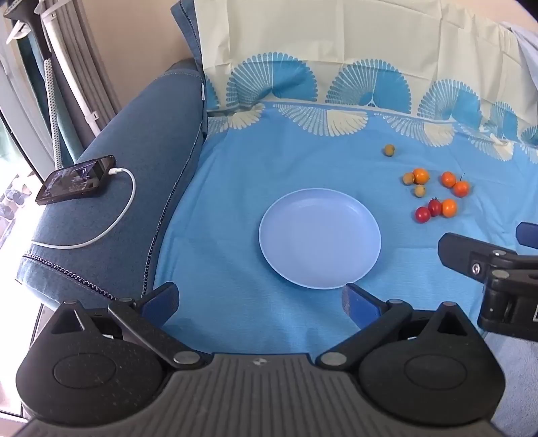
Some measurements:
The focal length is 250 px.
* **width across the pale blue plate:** 19.9 cm
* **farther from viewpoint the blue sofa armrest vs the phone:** the blue sofa armrest
